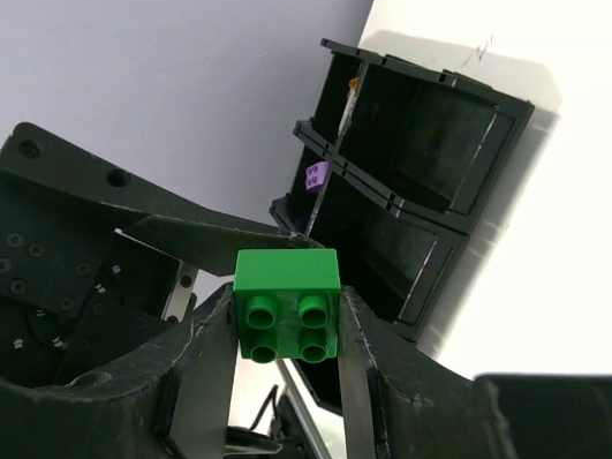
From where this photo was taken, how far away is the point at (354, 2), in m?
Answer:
0.682 metres
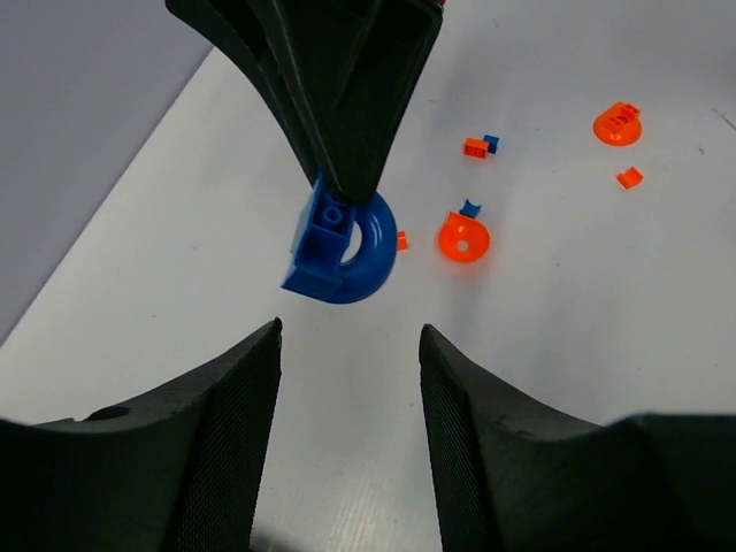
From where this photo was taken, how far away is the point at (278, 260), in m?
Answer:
0.455 metres
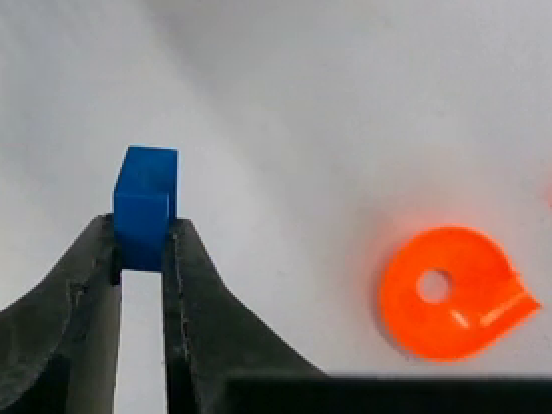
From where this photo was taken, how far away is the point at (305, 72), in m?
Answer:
0.278 metres
